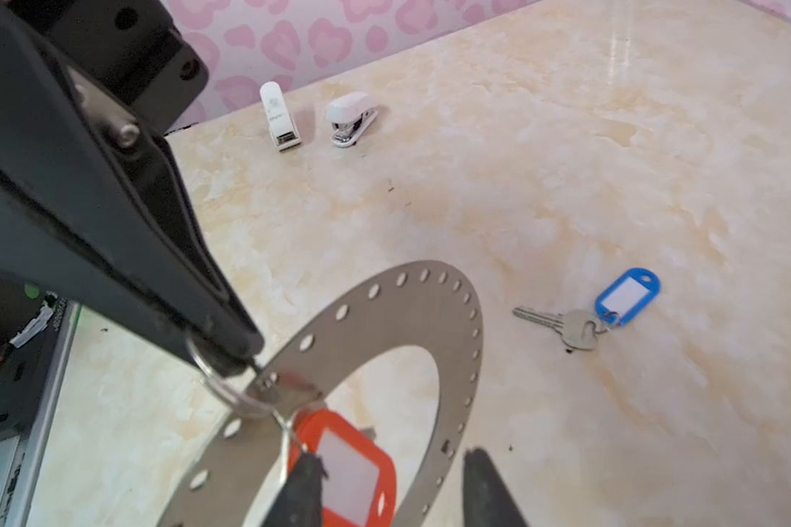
From where the camera sits, is the blue tag @ <633, 289> farther or closer than the orange-red tag @ <361, 477>?
farther
If the gripper wants to steer clear of the blue tag @ <633, 289>, which way should it move laterally?
left
Which horizontal direction in the frame leads the orange-red tag @ <361, 477> to the blue tag @ <633, 289>?
right
with the blue tag @ <633, 289> as reference, is the orange-red tag @ <361, 477> up or down in the image
down
